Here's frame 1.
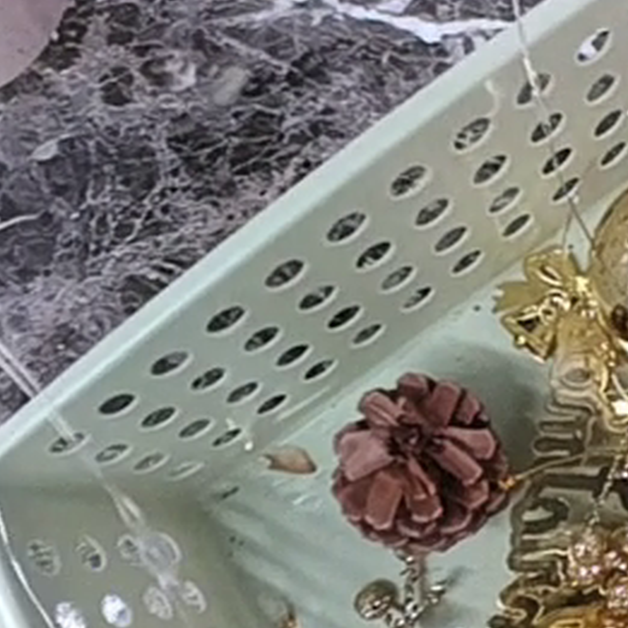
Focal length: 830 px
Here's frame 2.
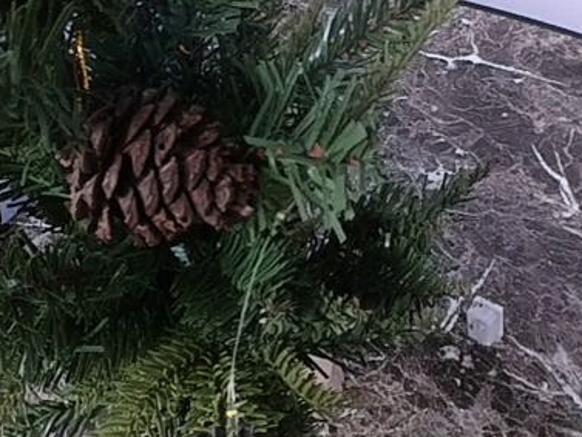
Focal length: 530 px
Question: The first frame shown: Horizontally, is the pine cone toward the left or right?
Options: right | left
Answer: right

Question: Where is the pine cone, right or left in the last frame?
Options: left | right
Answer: left

